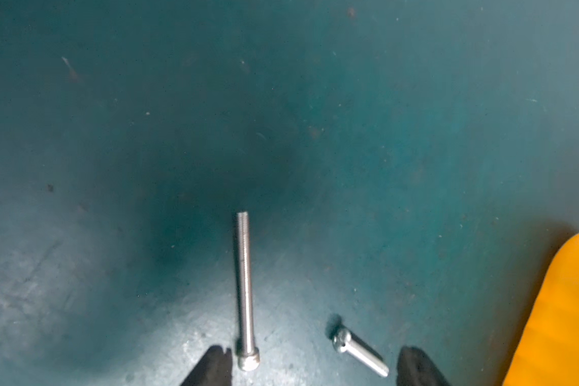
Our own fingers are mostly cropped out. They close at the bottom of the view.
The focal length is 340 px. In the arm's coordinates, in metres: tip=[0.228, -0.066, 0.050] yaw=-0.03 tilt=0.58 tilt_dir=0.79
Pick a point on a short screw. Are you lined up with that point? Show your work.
Short screw: pixel (360, 352)
Spot straight below the gripper: (274, 309)
Offset right in the picture ≈ 0.037 m
Offset up in the picture ≈ -0.024 m
Picture right, in the arm's axes = (cos(yaw), sin(yaw)) = (cos(-0.03), sin(-0.03)) = (1.000, -0.030)
Picture up, in the arm's axes = (-sin(yaw), cos(yaw)) = (0.030, 1.000)
Move = offset right * picture right + offset up * picture up = 0.037 * (1.000, -0.030) + (-0.024) * (0.030, 1.000) = (0.036, -0.025) m
New position = tip + move = (0.228, -0.066) + (0.036, -0.025) = (0.264, -0.091) m
Distance to move = sqrt(0.036^2 + (-0.025)^2) = 0.044 m
Lined up (within 0.02 m)? 0.044 >= 0.02, so no
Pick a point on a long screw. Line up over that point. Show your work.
Long screw: pixel (244, 286)
Spot straight below the gripper: (274, 309)
Offset right in the picture ≈ -0.012 m
Offset up in the picture ≈ 0.011 m
Picture right, in the arm's axes = (cos(yaw), sin(yaw)) = (cos(-0.03), sin(-0.03)) = (1.000, -0.030)
Picture up, in the arm's axes = (-sin(yaw), cos(yaw)) = (0.030, 1.000)
Move = offset right * picture right + offset up * picture up = -0.012 * (1.000, -0.030) + 0.011 * (0.030, 1.000) = (-0.012, 0.011) m
New position = tip + move = (0.228, -0.066) + (-0.012, 0.011) = (0.216, -0.055) m
Distance to move = sqrt((-0.012)^2 + 0.011^2) = 0.016 m
Already lined up (within 0.02 m)? 0.016 < 0.02, so yes
